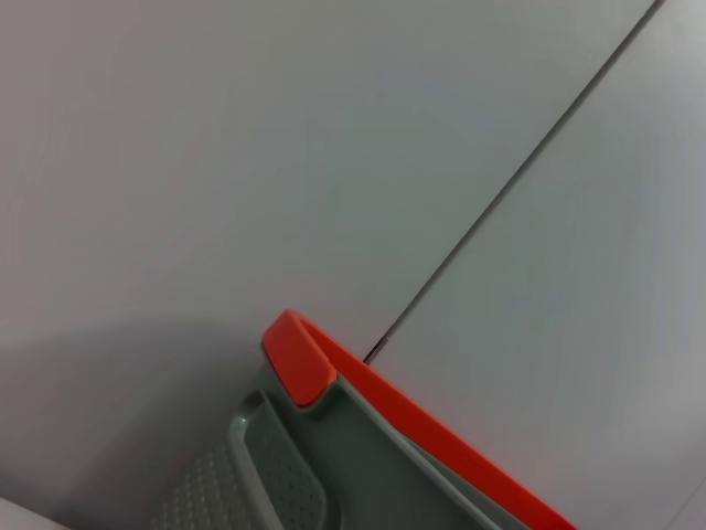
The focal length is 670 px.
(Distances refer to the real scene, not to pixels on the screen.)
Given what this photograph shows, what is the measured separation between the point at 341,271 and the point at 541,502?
0.264 meters

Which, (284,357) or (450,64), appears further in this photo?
(450,64)

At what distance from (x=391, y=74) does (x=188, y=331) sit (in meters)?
0.215

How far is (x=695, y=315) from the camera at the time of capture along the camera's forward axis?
1.982 ft

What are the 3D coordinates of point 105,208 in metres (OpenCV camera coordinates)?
(-0.142, -0.036, 0.399)

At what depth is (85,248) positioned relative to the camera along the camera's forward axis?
1.312 feet

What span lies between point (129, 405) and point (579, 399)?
0.367 metres

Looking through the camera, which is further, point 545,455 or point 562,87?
point 545,455

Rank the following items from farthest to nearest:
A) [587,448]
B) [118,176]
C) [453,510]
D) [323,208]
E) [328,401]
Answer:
1. [587,448]
2. [323,208]
3. [118,176]
4. [328,401]
5. [453,510]

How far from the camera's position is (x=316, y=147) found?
0.438 m

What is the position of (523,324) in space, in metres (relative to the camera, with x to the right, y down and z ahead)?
(0.141, 0.043, 0.534)

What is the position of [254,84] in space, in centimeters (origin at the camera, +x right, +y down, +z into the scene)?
(-5.6, -11.4, 41.4)

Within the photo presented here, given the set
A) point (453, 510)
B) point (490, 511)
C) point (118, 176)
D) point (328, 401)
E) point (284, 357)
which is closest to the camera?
point (453, 510)

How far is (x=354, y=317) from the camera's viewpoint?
477mm

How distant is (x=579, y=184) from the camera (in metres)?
0.523

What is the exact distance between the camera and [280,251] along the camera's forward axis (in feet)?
1.460

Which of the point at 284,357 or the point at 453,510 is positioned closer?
the point at 453,510

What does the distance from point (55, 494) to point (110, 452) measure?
0.041 metres

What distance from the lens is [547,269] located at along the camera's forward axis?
20.91 inches

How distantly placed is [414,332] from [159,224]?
0.200m

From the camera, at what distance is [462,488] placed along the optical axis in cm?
51.4

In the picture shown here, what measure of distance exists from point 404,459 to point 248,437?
11.6 centimetres

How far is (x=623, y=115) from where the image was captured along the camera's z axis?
20.60 inches
